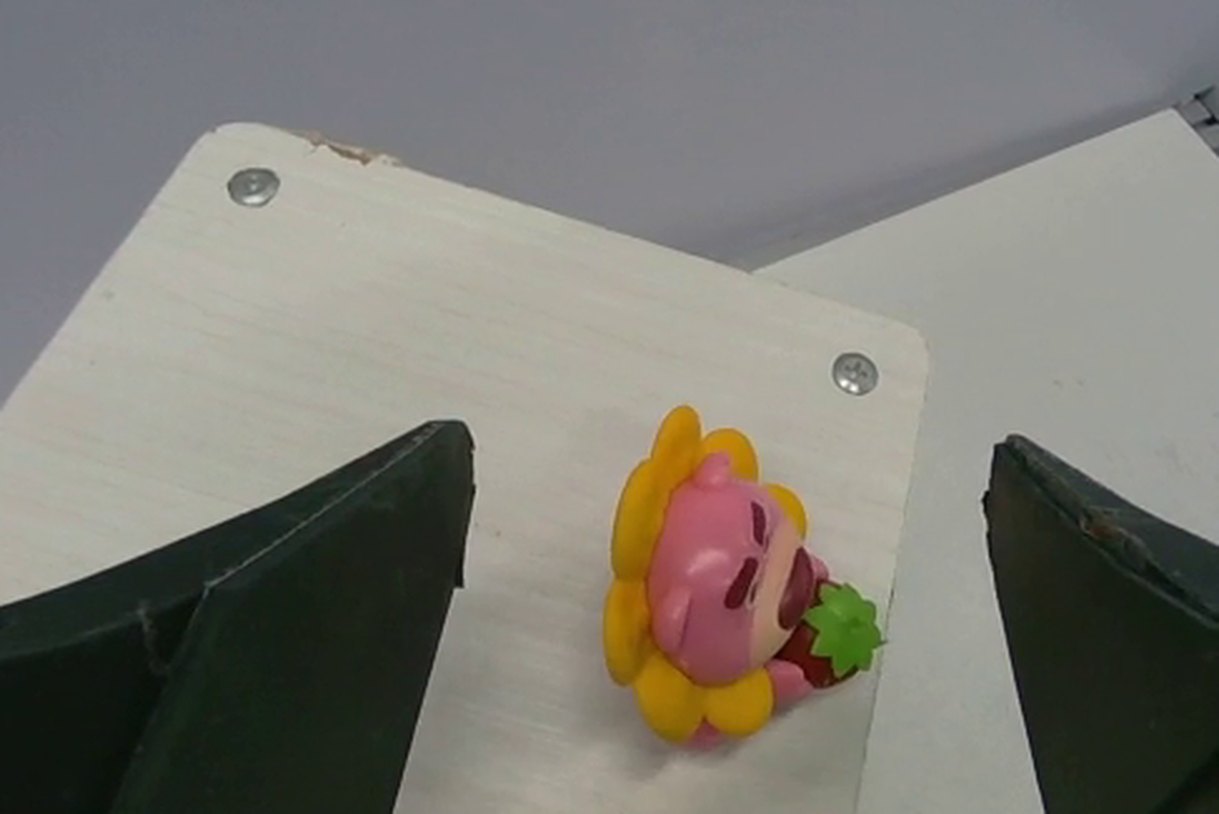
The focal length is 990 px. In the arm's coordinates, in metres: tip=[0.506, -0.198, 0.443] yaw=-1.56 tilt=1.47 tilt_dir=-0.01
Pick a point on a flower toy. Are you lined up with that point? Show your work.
Flower toy: at (727, 622)
Going straight down, the gripper lands at: (706, 509)
Gap right in the image ~ 0.006 m
Gap up in the image ~ -0.016 m
Image right, in the arm's axes = (cos(yaw), sin(yaw)) = (cos(-1.56), sin(-1.56)) = (0.011, -1.000)
Image up, in the arm's axes = (-sin(yaw), cos(yaw)) = (1.000, 0.011)
Move = gap right * image right + gap up * image up = 0.006 * (0.011, -1.000) + (-0.016) * (1.000, 0.011) = (-0.016, -0.006) m
New position = tip + move = (0.506, -0.198) + (-0.016, -0.006) = (0.490, -0.204) m
Distance to move = sqrt((-0.016)**2 + (-0.006)**2) = 0.017 m
Lined up (within 0.02 m)? 0.017 < 0.02, so yes
